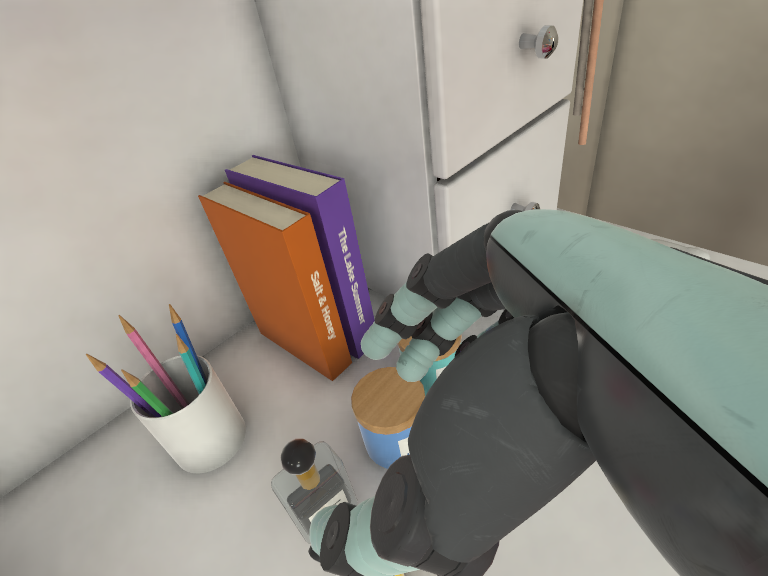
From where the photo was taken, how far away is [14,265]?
0.376 m

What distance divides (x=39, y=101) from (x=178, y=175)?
12.2 centimetres

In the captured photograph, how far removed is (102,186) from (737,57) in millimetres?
1286

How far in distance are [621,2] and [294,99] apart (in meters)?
1.033

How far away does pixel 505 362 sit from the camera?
0.248 feet

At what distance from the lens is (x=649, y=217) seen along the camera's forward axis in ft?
4.406

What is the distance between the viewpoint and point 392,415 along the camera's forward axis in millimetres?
366

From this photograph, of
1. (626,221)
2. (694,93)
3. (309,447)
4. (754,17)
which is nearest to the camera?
(309,447)

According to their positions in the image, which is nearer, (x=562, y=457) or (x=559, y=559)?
(x=562, y=457)

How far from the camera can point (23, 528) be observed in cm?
41.1

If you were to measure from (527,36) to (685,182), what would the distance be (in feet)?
3.549

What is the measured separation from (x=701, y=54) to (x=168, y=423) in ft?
4.338

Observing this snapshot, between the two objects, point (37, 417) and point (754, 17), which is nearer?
point (37, 417)

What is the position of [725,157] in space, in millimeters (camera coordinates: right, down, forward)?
(862, -330, 1127)

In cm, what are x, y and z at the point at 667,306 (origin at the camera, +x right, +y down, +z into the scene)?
(3.9, 0.3, 6.1)

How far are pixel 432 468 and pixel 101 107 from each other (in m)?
0.430

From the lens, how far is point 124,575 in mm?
367

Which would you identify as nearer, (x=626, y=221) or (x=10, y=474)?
(x=10, y=474)

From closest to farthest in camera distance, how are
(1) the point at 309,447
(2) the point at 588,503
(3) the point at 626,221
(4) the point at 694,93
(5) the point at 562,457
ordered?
(5) the point at 562,457
(1) the point at 309,447
(2) the point at 588,503
(4) the point at 694,93
(3) the point at 626,221

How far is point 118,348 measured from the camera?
46.8 cm

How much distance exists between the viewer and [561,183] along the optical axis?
1236 mm

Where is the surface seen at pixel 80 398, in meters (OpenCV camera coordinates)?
(-0.312, 0.114, 0.459)

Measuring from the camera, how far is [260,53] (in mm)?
462
